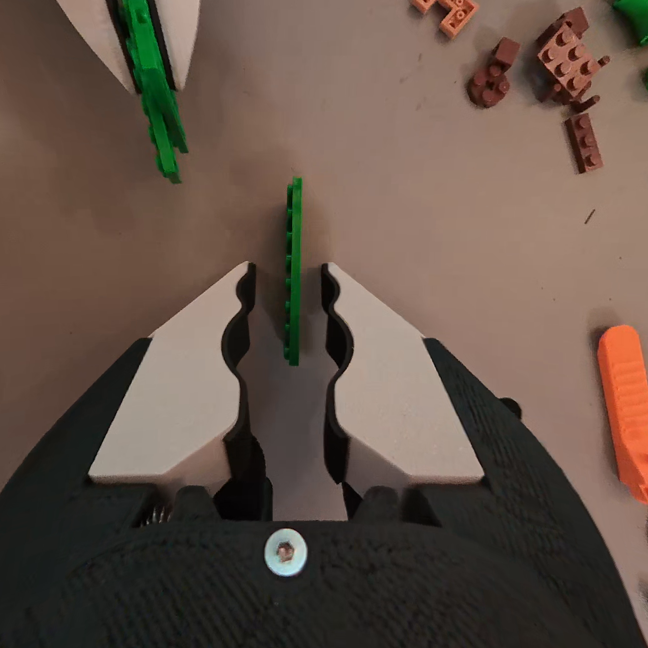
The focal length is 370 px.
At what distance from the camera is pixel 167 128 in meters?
0.103

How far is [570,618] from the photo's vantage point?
51 millimetres

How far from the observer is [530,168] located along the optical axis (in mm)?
165

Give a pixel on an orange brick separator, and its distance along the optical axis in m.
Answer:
(637,415), 0.171 m

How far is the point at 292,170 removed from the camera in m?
0.152

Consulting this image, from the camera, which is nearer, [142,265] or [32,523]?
[32,523]

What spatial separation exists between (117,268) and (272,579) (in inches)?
5.42

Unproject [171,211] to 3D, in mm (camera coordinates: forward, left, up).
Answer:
(146, 66, 49)

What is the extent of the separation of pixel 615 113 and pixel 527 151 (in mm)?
43

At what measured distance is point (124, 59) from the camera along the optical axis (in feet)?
0.309

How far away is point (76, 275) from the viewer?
0.143m

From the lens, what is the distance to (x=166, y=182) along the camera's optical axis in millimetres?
145

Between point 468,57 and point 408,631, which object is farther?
point 468,57

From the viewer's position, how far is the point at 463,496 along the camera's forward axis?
0.214ft

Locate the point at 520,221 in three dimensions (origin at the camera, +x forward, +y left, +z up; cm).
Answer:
(16.6, -8.4, 4.7)

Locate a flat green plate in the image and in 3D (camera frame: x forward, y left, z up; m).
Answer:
[293, 273], at (0.123, 0.011, 0.018)

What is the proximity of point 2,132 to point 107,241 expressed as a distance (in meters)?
0.063
